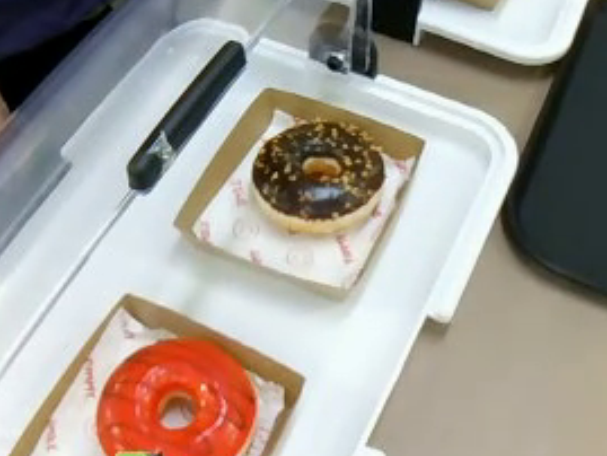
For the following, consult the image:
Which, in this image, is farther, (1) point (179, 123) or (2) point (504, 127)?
(2) point (504, 127)

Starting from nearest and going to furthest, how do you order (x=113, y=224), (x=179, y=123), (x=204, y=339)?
(x=179, y=123), (x=204, y=339), (x=113, y=224)

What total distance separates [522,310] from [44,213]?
346 millimetres

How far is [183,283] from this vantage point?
554 mm

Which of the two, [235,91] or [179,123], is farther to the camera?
[235,91]

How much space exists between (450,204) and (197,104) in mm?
265

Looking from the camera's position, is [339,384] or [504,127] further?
[504,127]

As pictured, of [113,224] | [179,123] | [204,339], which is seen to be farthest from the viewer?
[113,224]

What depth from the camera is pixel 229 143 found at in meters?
0.593

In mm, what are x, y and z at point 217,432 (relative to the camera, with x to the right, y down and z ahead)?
(-50, 118, 463)

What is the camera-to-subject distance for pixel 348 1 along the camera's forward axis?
0.588m

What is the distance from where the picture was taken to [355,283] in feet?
1.773

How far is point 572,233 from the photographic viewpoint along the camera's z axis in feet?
1.899

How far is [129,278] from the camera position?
556 mm

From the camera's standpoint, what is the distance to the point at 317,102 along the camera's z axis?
61.1 cm

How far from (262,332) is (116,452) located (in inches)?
5.03

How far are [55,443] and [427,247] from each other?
0.283m

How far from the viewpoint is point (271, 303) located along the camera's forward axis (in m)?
0.544

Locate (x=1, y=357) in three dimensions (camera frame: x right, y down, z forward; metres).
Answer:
(-0.203, 0.087, 0.520)

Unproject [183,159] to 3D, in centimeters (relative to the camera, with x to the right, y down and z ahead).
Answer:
(-9.1, -5.2, 61.6)

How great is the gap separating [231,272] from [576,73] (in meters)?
0.349

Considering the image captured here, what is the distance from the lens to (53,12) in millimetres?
707

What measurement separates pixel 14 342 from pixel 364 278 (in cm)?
24.0
